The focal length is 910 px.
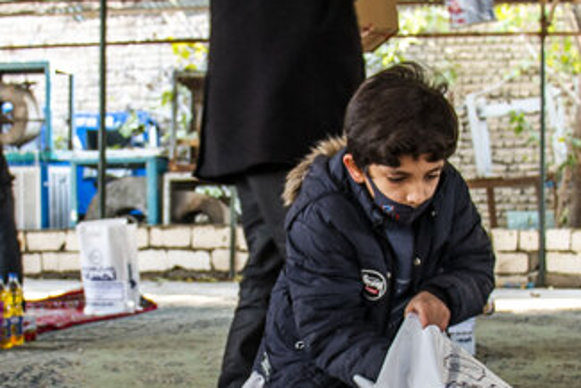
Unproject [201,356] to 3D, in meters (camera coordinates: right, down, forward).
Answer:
(-0.37, 0.67, 3.73)

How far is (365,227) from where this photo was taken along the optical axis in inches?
74.3

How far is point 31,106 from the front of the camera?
961cm

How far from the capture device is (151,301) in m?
6.09

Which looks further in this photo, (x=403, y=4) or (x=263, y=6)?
(x=403, y=4)

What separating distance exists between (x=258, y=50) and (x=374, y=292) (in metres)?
0.83

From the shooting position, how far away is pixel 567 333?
4387mm

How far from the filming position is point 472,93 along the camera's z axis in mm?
12172

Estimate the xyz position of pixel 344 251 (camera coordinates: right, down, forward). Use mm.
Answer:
(111, 118, 1875)

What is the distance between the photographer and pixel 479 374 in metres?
1.65

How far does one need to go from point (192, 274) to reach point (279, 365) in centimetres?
712

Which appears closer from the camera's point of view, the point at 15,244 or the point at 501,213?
the point at 15,244

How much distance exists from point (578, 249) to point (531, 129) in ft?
12.0

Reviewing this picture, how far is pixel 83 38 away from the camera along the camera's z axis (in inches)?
552

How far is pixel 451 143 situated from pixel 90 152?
820 centimetres

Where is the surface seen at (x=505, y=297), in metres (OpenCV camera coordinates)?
(1.65, 0.80, 6.93)

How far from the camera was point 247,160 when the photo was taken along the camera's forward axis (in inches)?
95.7

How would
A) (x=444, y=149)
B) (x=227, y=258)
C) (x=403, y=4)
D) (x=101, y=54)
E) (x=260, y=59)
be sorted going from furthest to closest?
(x=227, y=258)
(x=403, y=4)
(x=101, y=54)
(x=260, y=59)
(x=444, y=149)

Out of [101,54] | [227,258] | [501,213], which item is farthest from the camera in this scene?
[501,213]

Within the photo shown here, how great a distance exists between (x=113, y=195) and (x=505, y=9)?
16.8 feet

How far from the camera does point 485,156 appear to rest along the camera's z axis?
12.1m

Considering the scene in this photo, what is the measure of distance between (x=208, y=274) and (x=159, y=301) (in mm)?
2425

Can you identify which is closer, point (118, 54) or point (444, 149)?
point (444, 149)
